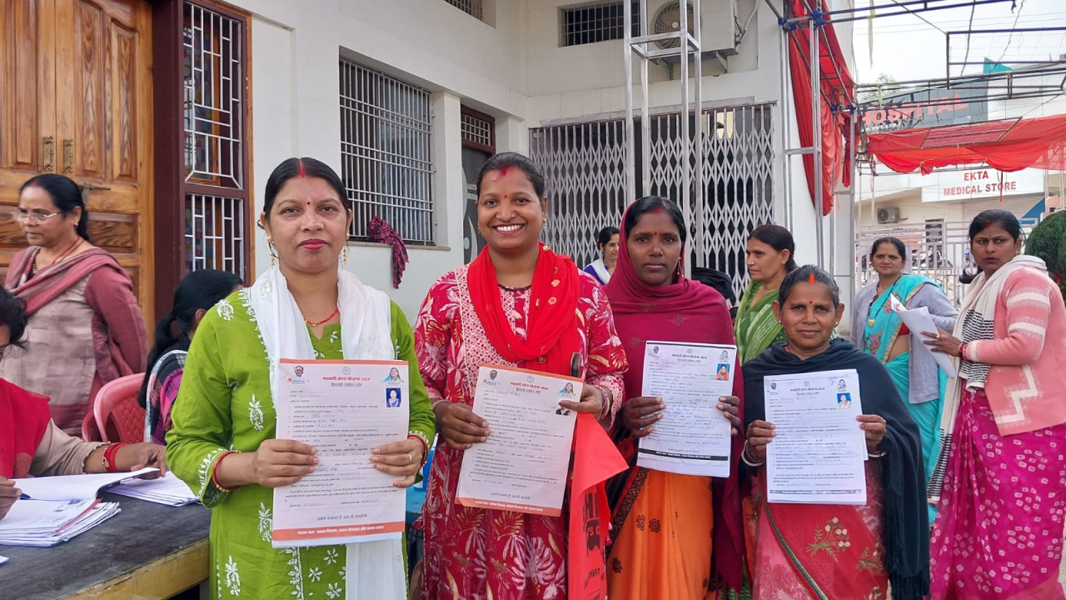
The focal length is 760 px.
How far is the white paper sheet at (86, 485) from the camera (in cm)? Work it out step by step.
Edge pixels: (15, 484), (158, 471)
True size ≈ 36.0 cm
Size in pixels = √((158 − 15)² + (484 − 471)²) = 144 px
Distance = focal length × true size / size in pixels = 760 × 36.0 / 144 = 190.0 cm
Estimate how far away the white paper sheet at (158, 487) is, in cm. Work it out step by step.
Edge pixels: (117, 484), (198, 502)
True size ≈ 21.4 cm
Size in pixels = √((198 − 117)² + (502 − 484)²) = 83 px
Distance = focal length × true size / size in pixels = 760 × 21.4 / 83 = 196.0 cm
